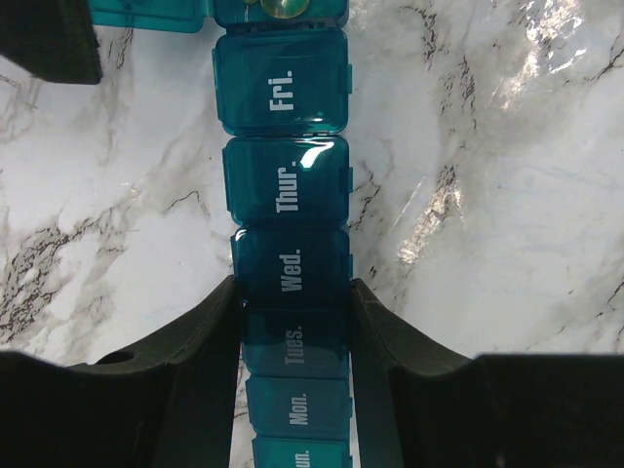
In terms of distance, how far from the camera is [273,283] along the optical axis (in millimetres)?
130

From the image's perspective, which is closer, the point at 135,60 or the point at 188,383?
the point at 188,383

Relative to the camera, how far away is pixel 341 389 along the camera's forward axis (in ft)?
0.460

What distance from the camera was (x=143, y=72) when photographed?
0.444 ft

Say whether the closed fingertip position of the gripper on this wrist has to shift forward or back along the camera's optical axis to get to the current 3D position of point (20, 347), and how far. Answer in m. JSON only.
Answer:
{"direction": "forward", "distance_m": 0.027}

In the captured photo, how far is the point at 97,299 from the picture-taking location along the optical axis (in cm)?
16.5

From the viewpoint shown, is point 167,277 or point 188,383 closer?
point 188,383

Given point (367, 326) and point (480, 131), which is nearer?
point (367, 326)

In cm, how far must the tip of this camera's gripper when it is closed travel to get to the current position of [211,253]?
3.8

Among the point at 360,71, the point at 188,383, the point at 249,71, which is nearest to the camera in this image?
the point at 188,383

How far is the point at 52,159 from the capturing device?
148 mm

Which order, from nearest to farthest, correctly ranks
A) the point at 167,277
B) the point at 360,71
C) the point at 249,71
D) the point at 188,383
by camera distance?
the point at 188,383, the point at 249,71, the point at 360,71, the point at 167,277

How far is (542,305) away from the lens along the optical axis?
0.150m

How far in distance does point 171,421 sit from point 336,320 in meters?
0.070

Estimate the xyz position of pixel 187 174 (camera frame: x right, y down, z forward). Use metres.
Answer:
(-0.048, -0.025, 0.145)

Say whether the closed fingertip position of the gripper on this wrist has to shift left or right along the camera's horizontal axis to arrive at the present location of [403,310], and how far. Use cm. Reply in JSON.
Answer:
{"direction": "right", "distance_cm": 4.2}

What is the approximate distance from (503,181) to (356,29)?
0.242 feet

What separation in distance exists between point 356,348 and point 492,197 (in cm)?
7.4

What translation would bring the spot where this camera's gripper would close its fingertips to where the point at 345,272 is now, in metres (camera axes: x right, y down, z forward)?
(0.017, -0.008, -0.023)

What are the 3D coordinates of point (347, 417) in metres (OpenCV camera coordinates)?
(0.013, 0.068, 0.145)

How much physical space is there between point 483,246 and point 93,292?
0.163m

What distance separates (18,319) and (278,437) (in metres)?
0.129

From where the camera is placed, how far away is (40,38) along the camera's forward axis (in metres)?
0.077

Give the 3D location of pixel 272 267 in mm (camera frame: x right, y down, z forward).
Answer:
(-14, 10, 128)

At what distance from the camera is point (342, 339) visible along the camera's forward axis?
0.438ft

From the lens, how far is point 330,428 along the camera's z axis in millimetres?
146

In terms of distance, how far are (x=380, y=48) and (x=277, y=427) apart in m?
0.144
